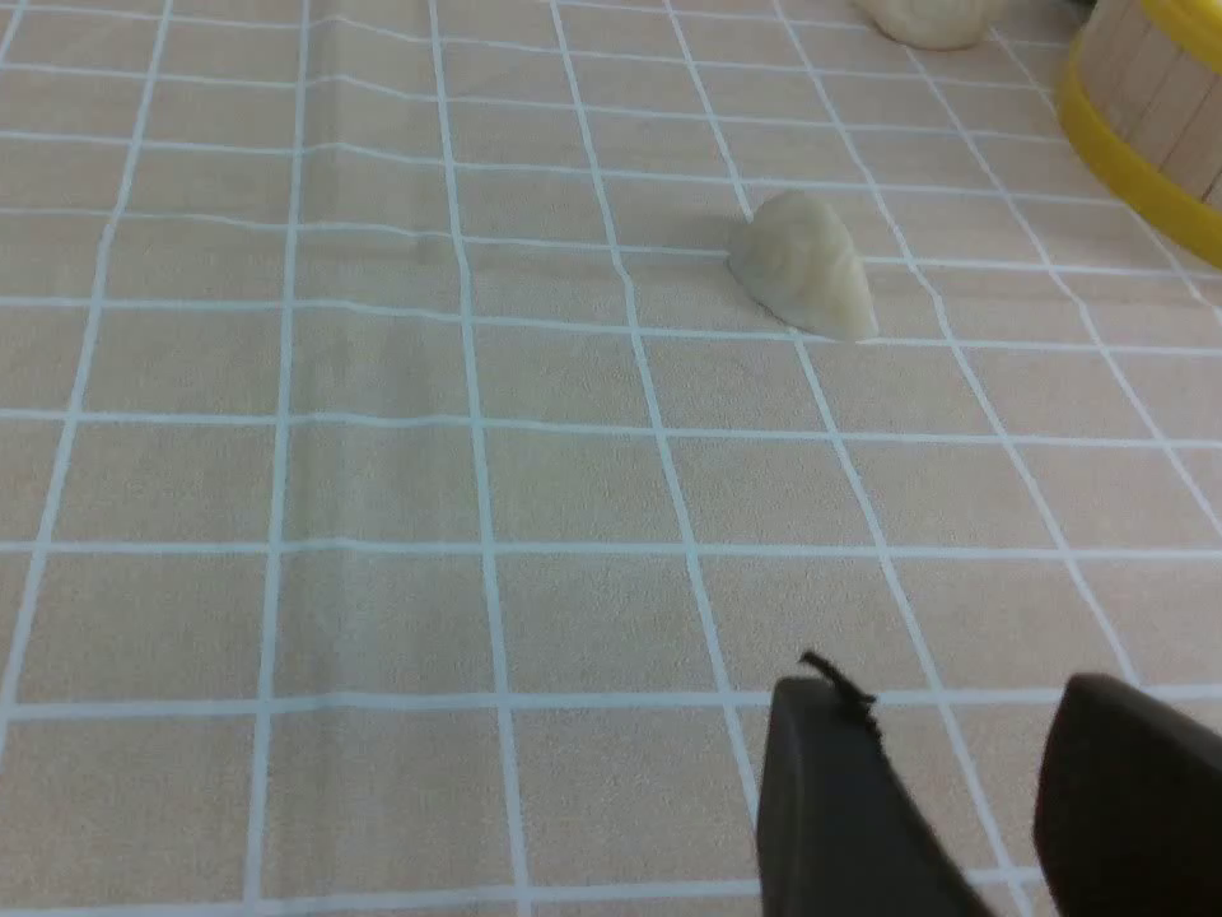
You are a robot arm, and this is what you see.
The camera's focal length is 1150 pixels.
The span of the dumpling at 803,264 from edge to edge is 1.3 inches.
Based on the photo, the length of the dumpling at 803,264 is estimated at 2.1 inches.
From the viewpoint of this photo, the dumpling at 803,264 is 13.9 inches away.
